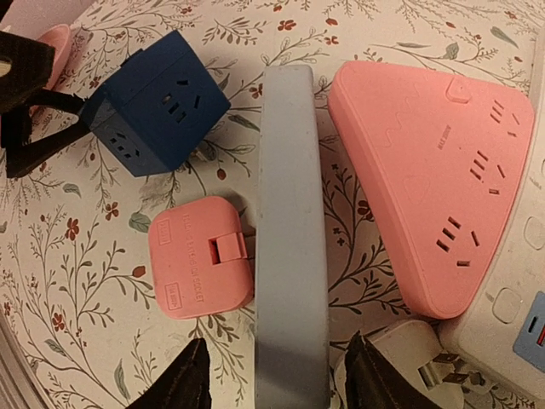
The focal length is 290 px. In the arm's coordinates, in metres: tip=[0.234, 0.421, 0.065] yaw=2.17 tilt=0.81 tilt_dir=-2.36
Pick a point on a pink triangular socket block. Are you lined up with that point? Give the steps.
Pink triangular socket block: at (441, 181)
Going straight down, the gripper lands at: (277, 351)
Gap right in the picture ≈ 0.075 m
Gap up in the picture ≈ 0.066 m
Picture right, in the arm's axes = (cos(yaw), sin(yaw)) = (cos(2.17), sin(2.17)) = (-0.564, 0.826)
Picture up, in the arm's axes = (-sin(yaw), cos(yaw)) = (-0.826, -0.564)
Move = gap right × picture right + gap up × picture up = 0.075 × (-0.564, 0.826) + 0.066 × (-0.826, -0.564) = (-0.097, 0.025) m
New position = tip + move = (0.234, 0.421) + (-0.097, 0.025) = (0.137, 0.446) m
Distance to move = √((-0.097)² + 0.025²) = 0.100 m
Lined up (within 0.02 m)? 0.100 ≥ 0.02, so no
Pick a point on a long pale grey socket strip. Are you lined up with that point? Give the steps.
Long pale grey socket strip: at (292, 328)
Going straight down, the gripper lands at: (277, 351)
Gap right in the picture ≈ 0.006 m
Gap up in the picture ≈ 0.008 m
Picture right, in the arm's axes = (cos(yaw), sin(yaw)) = (cos(2.17), sin(2.17)) = (-0.564, 0.826)
Picture up, in the arm's axes = (-sin(yaw), cos(yaw)) = (-0.826, -0.564)
Move = gap right × picture right + gap up × picture up = 0.006 × (-0.564, 0.826) + 0.008 × (-0.826, -0.564) = (-0.010, 0.000) m
New position = tip + move = (0.234, 0.421) + (-0.010, 0.000) = (0.224, 0.421) m
Distance to move = √((-0.010)² + 0.000²) = 0.010 m
Lined up (within 0.02 m)? 0.010 < 0.02, so yes
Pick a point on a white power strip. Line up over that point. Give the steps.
White power strip: at (498, 336)
Going straight down, the gripper lands at: (277, 351)
Gap right in the picture ≈ 0.100 m
Gap up in the picture ≈ -0.010 m (measured parallel to the ground, though from here the point appears above the landing spot)
Picture right, in the arm's axes = (cos(yaw), sin(yaw)) = (cos(2.17), sin(2.17)) = (-0.564, 0.826)
Picture up, in the arm's axes = (-sin(yaw), cos(yaw)) = (-0.826, -0.564)
Move = gap right × picture right + gap up × picture up = 0.100 × (-0.564, 0.826) + (-0.010) × (-0.826, -0.564) = (-0.048, 0.088) m
New position = tip + move = (0.234, 0.421) + (-0.048, 0.088) = (0.186, 0.509) m
Distance to move = √((-0.048)² + 0.088²) = 0.100 m
Lined up already (within 0.02 m)? 0.100 ≥ 0.02, so no
